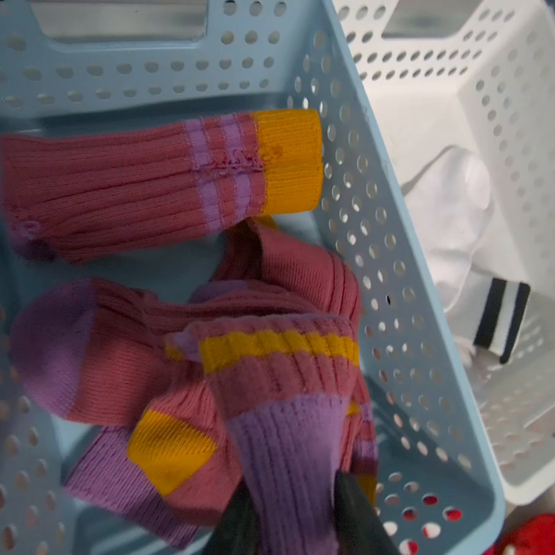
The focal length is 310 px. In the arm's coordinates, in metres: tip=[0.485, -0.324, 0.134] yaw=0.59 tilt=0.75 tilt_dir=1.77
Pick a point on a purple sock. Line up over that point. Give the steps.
Purple sock: pixel (287, 432)
Where the gripper would land: (299, 472)
Gap right in the image ≈ -0.007 m
Gap up in the image ≈ 0.013 m
Image right, in the arm's axes = (cos(yaw), sin(yaw)) = (cos(0.59), sin(0.59)) = (0.831, 0.556)
Image up, in the arm's axes = (-sin(yaw), cos(yaw)) = (-0.556, 0.831)
Move = gap right * image right + gap up * image up = -0.007 * (0.831, 0.556) + 0.013 * (-0.556, 0.831) = (-0.013, 0.007) m
New position = tip + move = (0.485, -0.324) + (-0.013, 0.007) = (0.472, -0.317) m
Distance to move = sqrt((-0.013)^2 + 0.007^2) = 0.015 m
Lined up before moving (within 0.02 m)? 0.015 < 0.02, so yes
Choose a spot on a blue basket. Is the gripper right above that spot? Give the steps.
Blue basket: pixel (133, 77)
Where the gripper would land: (299, 472)
Gap right in the image ≈ -0.072 m
Gap up in the image ≈ 0.177 m
Image right, in the arm's axes = (cos(yaw), sin(yaw)) = (cos(0.59), sin(0.59)) = (0.831, 0.556)
Image up, in the arm's axes = (-sin(yaw), cos(yaw)) = (-0.556, 0.831)
Move = gap right * image right + gap up * image up = -0.072 * (0.831, 0.556) + 0.177 * (-0.556, 0.831) = (-0.158, 0.107) m
New position = tip + move = (0.485, -0.324) + (-0.158, 0.107) = (0.327, -0.217) m
Distance to move = sqrt((-0.158)^2 + 0.107^2) = 0.191 m
Lined up (within 0.02 m)? 0.191 >= 0.02, so no
